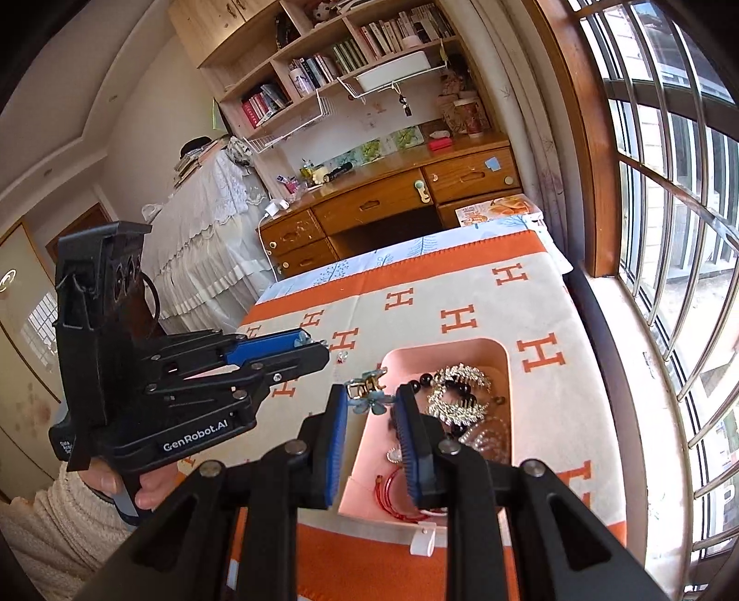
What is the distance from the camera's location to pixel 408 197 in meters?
1.019

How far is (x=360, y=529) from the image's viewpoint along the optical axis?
7.65 inches

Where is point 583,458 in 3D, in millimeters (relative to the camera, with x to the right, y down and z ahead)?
(178, 127, 156)

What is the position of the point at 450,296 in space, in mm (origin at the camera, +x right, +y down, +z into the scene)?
(116, -6, 396)

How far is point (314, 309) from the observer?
539 millimetres

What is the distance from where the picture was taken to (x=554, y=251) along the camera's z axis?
54.8cm

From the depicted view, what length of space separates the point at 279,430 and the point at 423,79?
1.535m

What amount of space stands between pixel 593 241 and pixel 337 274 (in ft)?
2.479

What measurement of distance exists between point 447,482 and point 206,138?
1987mm

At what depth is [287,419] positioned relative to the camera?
34.5 centimetres

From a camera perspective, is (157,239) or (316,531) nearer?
(316,531)

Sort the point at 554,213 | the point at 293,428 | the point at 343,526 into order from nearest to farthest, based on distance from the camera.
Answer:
the point at 343,526 < the point at 293,428 < the point at 554,213

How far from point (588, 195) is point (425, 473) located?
874 millimetres

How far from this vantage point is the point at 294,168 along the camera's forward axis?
156.9cm

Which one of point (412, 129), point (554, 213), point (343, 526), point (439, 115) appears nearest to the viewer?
point (343, 526)

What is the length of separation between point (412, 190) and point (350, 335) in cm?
76.0

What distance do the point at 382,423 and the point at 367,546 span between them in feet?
0.404

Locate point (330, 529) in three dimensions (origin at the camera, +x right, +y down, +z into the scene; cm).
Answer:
(-3.8, 21.6, 20.3)

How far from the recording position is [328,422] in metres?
0.091

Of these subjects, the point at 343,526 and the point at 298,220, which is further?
the point at 298,220

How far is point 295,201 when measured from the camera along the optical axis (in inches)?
52.44

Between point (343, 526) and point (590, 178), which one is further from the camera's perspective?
point (590, 178)

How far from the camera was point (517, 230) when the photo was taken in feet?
1.494
